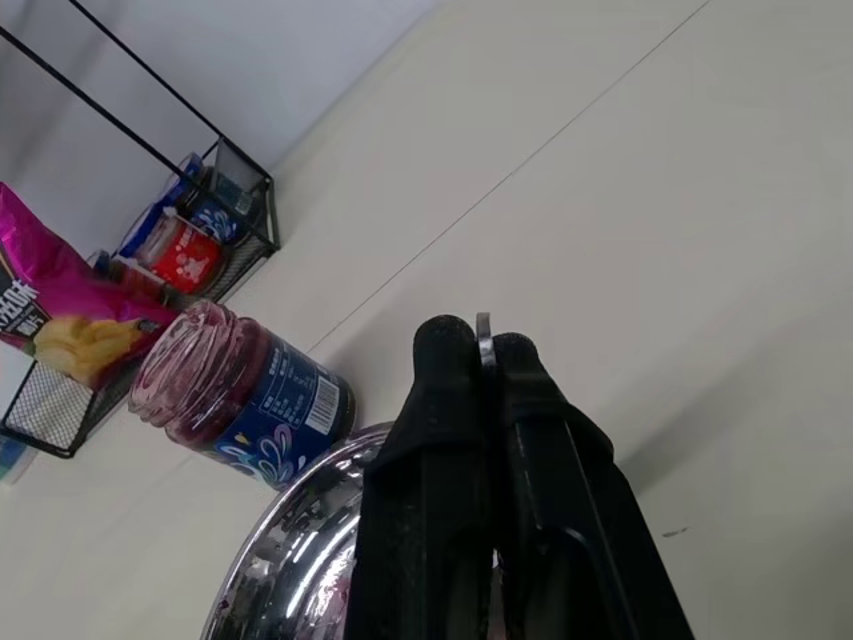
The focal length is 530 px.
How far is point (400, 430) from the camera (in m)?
0.072
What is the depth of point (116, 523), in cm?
37.1
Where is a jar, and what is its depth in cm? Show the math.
Location: (227, 387)
Edge pixels: (207, 455), (283, 340)
Size in pixels = √((283 − 207)² + (455 − 340)²) = 138 px
True size ≈ 5.9 cm
Distance = focal length × true size / size in pixels = 530 × 5.9 / 138 = 22.7 cm
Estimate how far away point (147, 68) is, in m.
0.543
